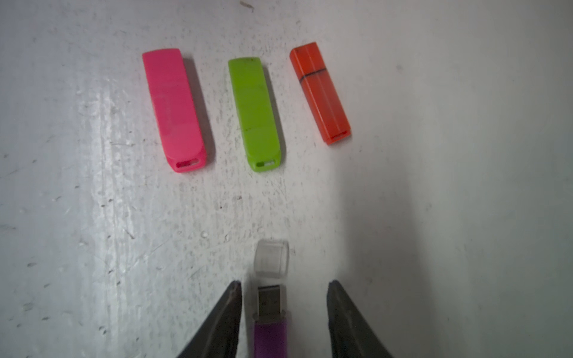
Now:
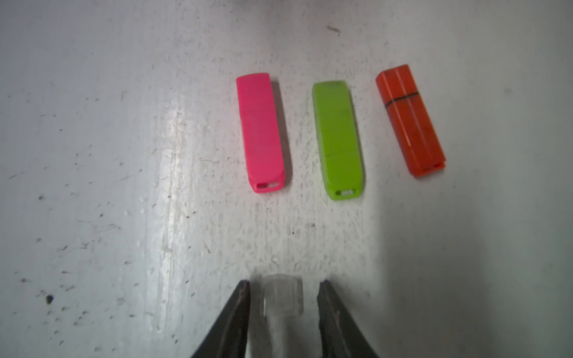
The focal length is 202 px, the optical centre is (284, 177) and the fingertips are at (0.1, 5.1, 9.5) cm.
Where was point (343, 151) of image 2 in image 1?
[260, 126]
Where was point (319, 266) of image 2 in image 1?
[248, 234]
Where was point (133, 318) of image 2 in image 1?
[48, 320]
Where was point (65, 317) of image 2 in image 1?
out of view
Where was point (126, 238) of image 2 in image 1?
[26, 238]
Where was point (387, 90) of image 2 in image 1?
[299, 67]
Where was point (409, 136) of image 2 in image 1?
[319, 108]
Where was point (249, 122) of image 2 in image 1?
[161, 101]
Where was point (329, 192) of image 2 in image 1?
[251, 165]
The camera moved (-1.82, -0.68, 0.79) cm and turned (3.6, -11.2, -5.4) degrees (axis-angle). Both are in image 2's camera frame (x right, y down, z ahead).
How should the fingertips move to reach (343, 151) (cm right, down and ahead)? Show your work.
Same point in image 1: (260, 126)
Lens distortion: small
Corrected for the turn = (260, 126) rotated by (-3.6, 11.2, 5.4) degrees = (304, 139)
Shift in x = 304 - 343 = -39 px
Pixels from centre = 304 - 284 = 20 px
Depth = (focal length * move right - pixels from centre * move ahead) / shift = (202 * (-1.82) - 20 * 0.79) / (-39) = (-367.64 - 15.8) / (-39) = -383.44 / (-39) = 9.8 cm
Right of the camera = (x - centre x) * depth / focal length = (343 - 284) * 9.8 / 202 = 2.9 cm
Down from the camera = (y - centre y) * depth / focal length = (151 - 177) * 9.8 / 202 = -1.3 cm
From the fingertips = (right, down, depth) - fingertips = (2.9, -1.3, 9.8) - (0.1, 5.1, 9.5) = (2.8, -6.4, 0.3) cm
Would the fingertips close on that exact spot? no
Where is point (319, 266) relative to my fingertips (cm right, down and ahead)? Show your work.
Same point in image 1: (248, 234)
Lens distortion: small
Corrected for the turn = (248, 234) rotated by (-3.6, 11.2, 5.4) degrees = (282, 245)
Shift in x = 282 - 319 = -37 px
Pixels from centre = 282 - 284 = -2 px
Depth = (focal length * move right - pixels from centre * move ahead) / shift = (202 * (-1.82) - (-2) * 0.79) / (-37) = (-367.64 - (-1.58)) / (-37) = -366.06 / (-37) = 9.9 cm
Right of the camera: about 1.7 cm
Down from the camera: about 4.1 cm
From the fingertips = (right, down, depth) - fingertips = (1.7, 4.1, 9.9) - (0.1, 5.1, 9.5) = (1.6, -1.0, 0.4) cm
Would the fingertips close on that exact spot? maybe
